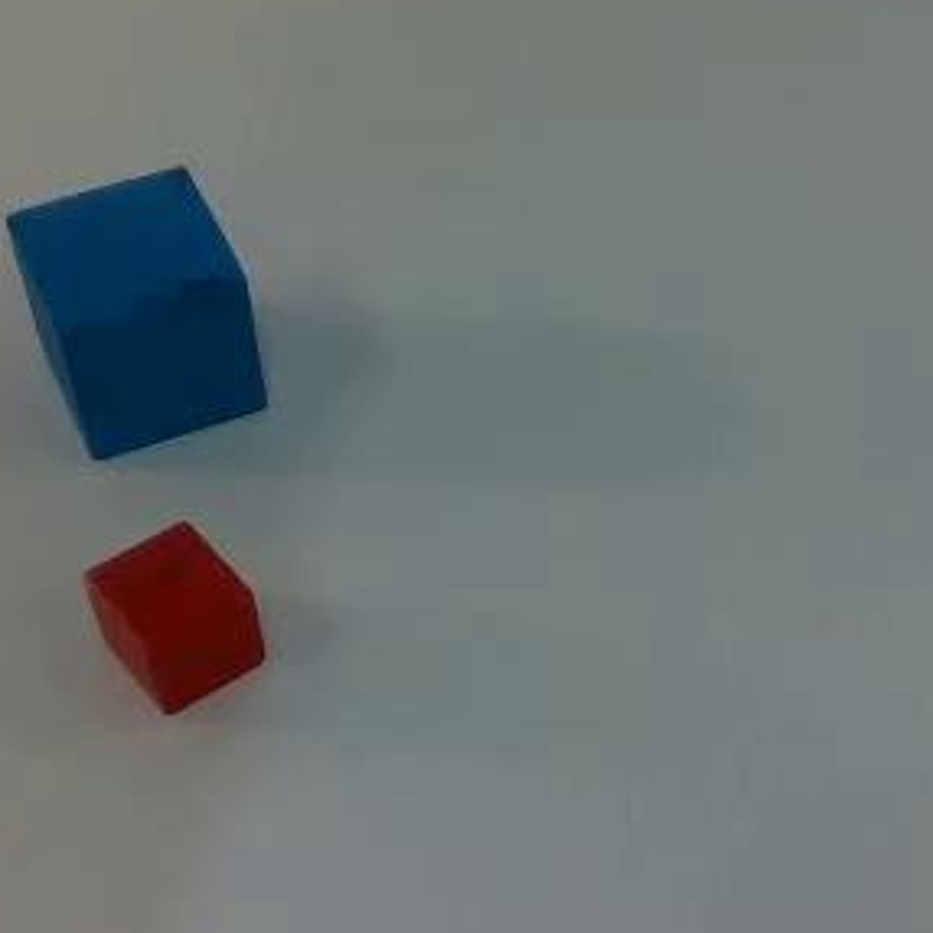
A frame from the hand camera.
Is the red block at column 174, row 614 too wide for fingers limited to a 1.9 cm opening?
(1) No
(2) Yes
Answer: (2)
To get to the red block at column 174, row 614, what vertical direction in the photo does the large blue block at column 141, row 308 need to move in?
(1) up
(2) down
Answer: (2)
